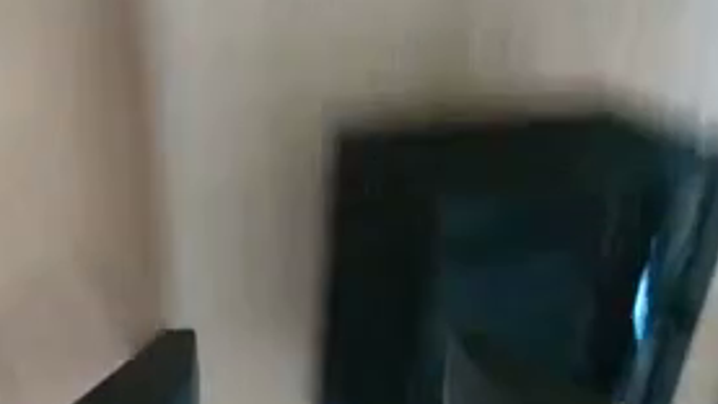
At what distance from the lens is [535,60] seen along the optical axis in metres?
0.187

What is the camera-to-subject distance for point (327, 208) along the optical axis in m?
0.175

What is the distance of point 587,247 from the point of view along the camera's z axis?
0.159 metres

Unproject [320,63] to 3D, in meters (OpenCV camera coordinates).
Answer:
(-0.008, -0.026, 0.162)

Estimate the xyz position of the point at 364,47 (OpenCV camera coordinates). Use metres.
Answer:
(0.000, -0.030, 0.166)

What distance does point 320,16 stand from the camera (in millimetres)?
159

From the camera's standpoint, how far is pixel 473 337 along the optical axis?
0.349 feet

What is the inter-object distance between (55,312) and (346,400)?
0.083 meters

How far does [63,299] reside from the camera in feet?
0.682

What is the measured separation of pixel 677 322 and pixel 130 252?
128 millimetres

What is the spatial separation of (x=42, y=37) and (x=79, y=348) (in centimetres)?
8.4

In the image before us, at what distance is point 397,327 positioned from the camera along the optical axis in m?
0.158

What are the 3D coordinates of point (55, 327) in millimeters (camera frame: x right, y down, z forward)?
(-79, 33, 210)

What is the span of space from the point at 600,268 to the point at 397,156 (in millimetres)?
42

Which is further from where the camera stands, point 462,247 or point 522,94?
point 522,94

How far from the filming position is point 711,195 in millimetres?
167

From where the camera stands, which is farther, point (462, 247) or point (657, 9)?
point (657, 9)

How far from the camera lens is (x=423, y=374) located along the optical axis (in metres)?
0.156

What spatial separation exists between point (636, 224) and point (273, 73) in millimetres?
72
